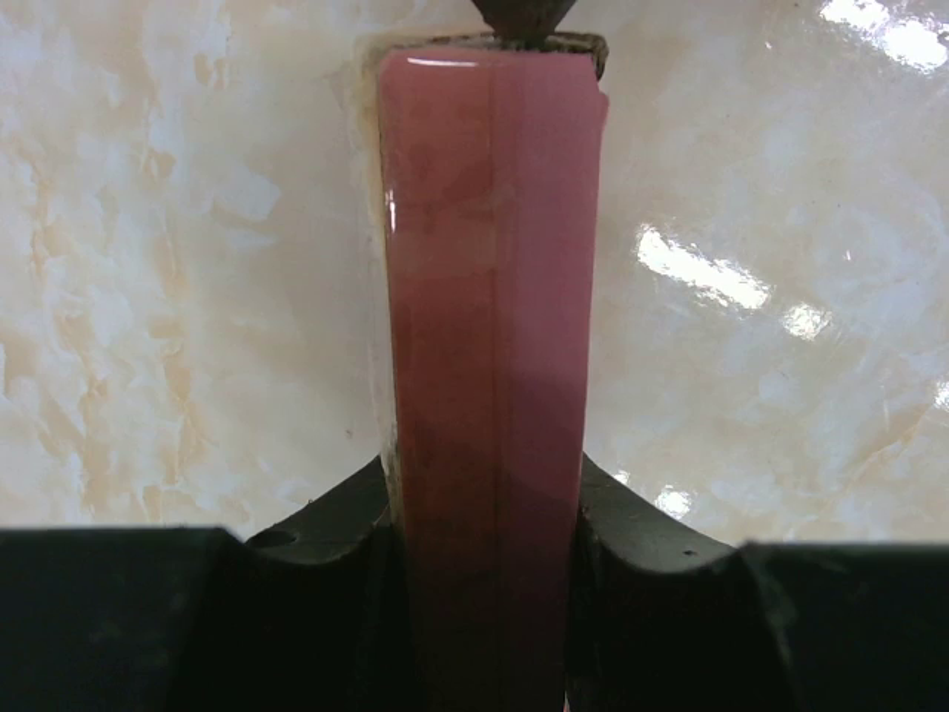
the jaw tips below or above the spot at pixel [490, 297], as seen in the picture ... below
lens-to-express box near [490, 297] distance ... 7 centimeters
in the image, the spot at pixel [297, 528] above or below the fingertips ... below
